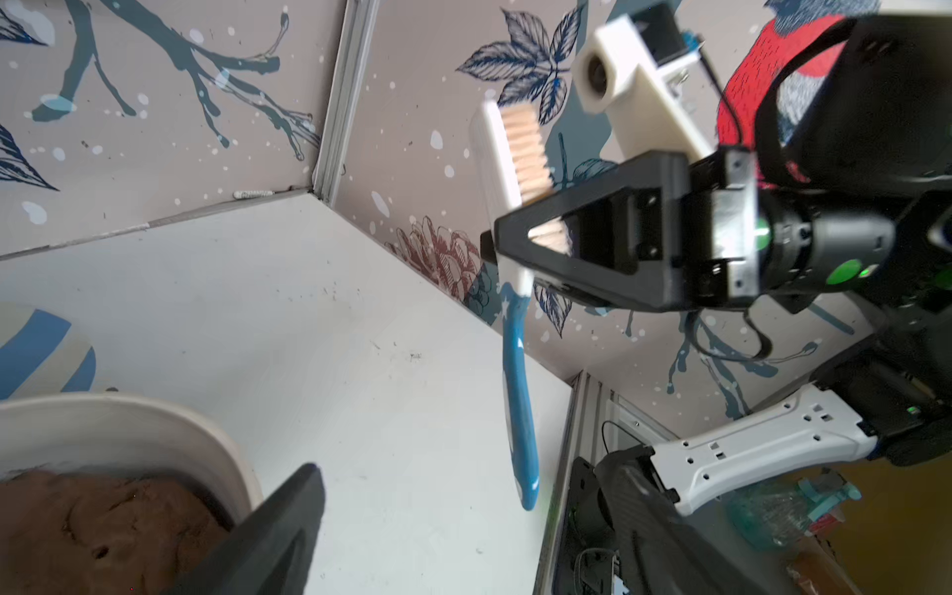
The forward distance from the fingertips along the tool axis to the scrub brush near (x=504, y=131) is 4in.
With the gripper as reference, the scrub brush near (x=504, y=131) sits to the right.
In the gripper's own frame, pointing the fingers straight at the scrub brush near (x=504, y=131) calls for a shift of 1in right and 3in up.
